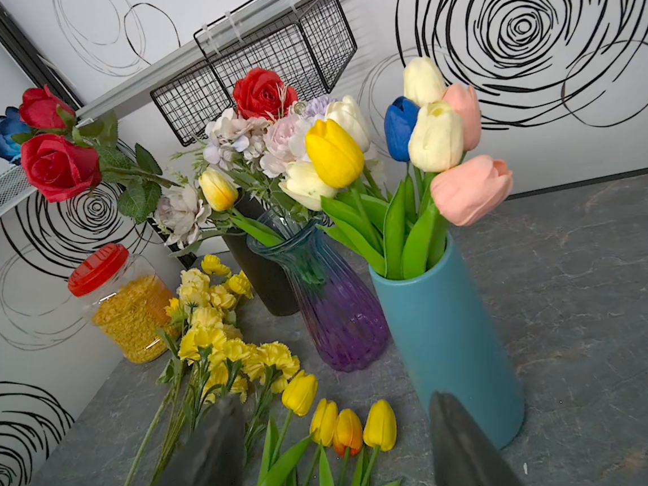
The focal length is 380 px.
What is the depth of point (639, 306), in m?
0.41
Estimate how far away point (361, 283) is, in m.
0.50
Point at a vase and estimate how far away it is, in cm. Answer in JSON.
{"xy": [447, 342], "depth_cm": 30.3}
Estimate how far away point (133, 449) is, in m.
0.58
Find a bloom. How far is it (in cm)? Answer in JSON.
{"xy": [436, 145], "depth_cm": 23.5}
